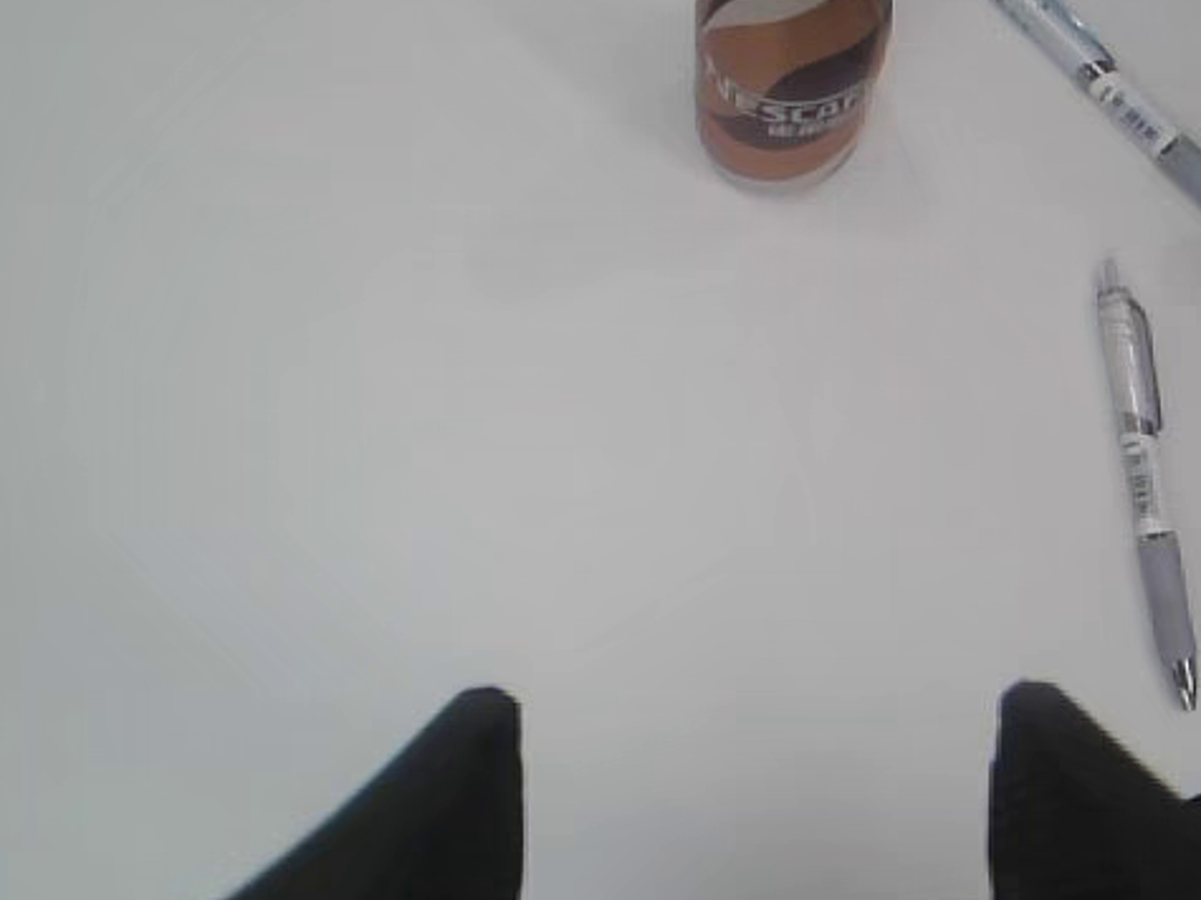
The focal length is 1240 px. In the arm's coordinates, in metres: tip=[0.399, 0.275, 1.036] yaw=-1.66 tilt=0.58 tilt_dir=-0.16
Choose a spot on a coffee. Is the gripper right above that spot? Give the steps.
Coffee: at (795, 34)
Going straight down, the gripper lands at: (707, 732)
Offset right in the picture ≈ 0.020 m
Offset up in the picture ≈ 0.185 m
Picture right, in the arm's axes = (cos(yaw), sin(yaw)) = (cos(-1.66), sin(-1.66)) = (-0.089, -0.996)
Picture up, in the arm's axes = (-sin(yaw), cos(yaw)) = (0.996, -0.089)
Move = offset right * picture right + offset up * picture up = 0.020 * (-0.089, -0.996) + 0.185 * (0.996, -0.089) = (0.182, -0.036) m
Goal = tip + move = (0.399, 0.275) + (0.182, -0.036) = (0.581, 0.239) m
Length of the move = sqrt(0.182^2 + (-0.036)^2) = 0.186 m
Lined up (within 0.02 m)? 0.186 >= 0.02, so no
